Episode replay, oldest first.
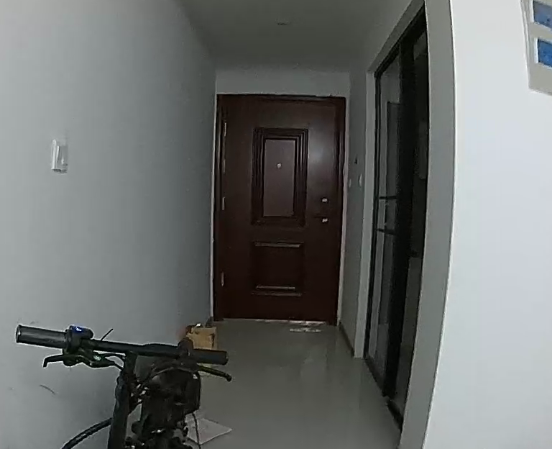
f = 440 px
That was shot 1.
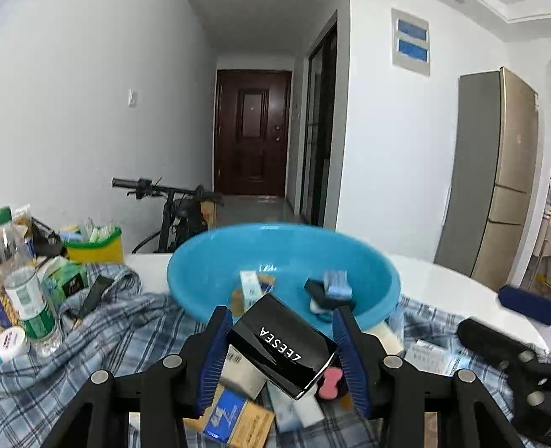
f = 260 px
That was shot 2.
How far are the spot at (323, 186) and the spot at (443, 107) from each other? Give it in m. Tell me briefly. Roughly 1.40 m in a straight line.
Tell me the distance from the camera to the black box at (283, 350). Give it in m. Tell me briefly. 0.09 m.
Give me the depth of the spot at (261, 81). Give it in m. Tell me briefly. 3.67 m from the camera.
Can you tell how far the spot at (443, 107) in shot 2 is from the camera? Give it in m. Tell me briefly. Looks like 1.45 m.
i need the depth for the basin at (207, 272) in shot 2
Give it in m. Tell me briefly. 0.42 m.
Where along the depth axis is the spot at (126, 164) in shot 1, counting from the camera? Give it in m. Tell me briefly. Approximately 1.81 m.
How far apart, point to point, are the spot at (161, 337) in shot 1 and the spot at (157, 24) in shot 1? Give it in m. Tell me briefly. Roughly 1.71 m in a straight line.
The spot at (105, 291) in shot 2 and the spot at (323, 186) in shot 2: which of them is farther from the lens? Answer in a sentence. It's the spot at (323, 186) in shot 2.
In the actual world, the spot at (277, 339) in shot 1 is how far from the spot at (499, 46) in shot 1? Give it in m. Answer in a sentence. It's about 2.86 m.
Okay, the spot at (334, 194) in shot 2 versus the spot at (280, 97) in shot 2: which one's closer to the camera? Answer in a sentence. The spot at (334, 194) in shot 2 is the nearer one.
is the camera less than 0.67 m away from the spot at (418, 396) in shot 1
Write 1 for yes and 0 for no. 0
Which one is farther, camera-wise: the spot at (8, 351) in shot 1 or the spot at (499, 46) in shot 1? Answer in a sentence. The spot at (499, 46) in shot 1 is deeper.
